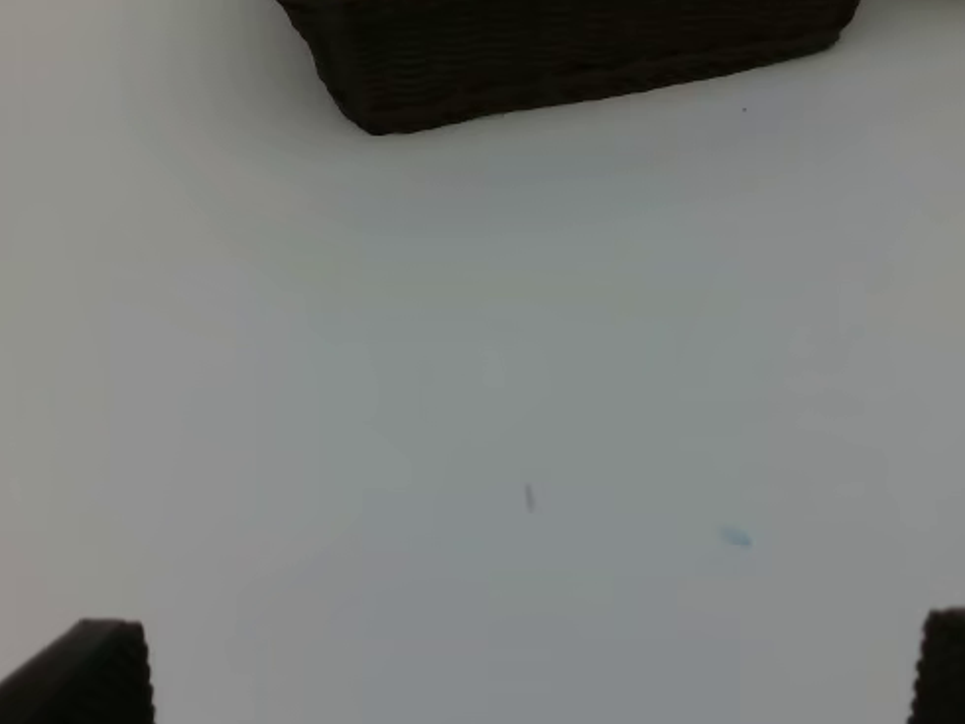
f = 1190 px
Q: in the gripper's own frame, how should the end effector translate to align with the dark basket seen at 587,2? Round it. Right 0.03 m; up 0.02 m
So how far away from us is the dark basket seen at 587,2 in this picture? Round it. 0.49 m
